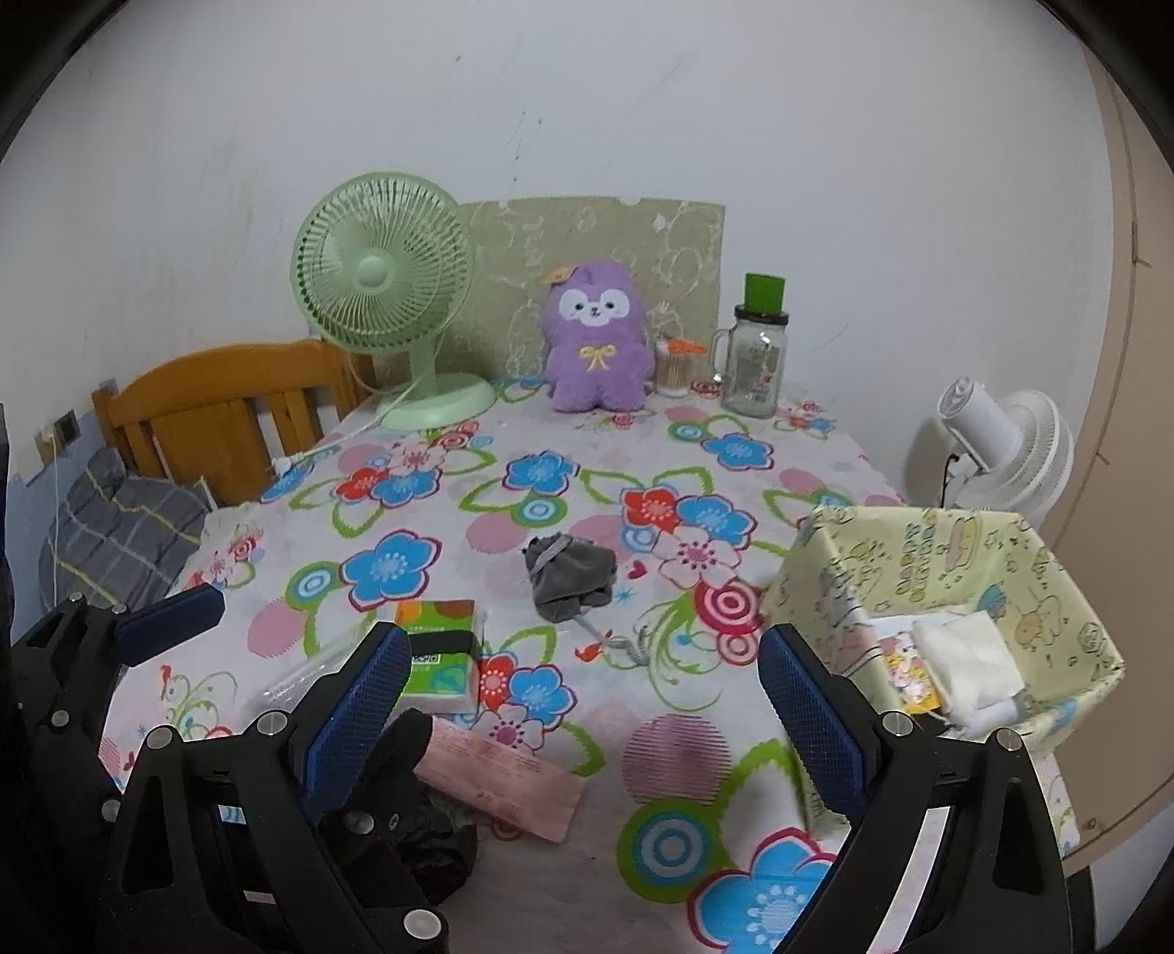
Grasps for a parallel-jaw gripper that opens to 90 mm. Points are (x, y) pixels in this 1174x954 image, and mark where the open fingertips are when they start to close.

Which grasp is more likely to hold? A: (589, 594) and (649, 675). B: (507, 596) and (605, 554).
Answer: B

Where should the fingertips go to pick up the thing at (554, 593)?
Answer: [[517, 567], [622, 605]]

